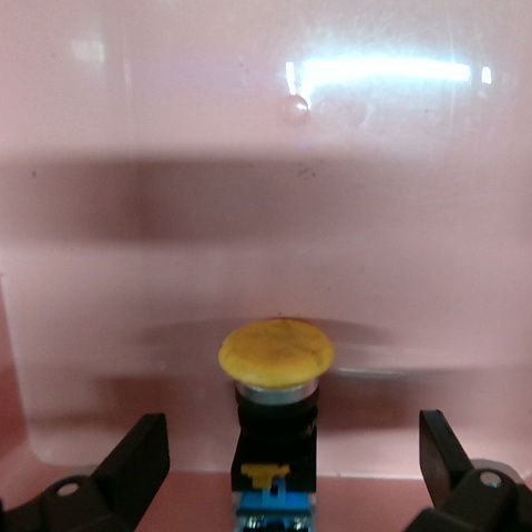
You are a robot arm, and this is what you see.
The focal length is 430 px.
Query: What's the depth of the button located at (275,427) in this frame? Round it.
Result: About 14 centimetres
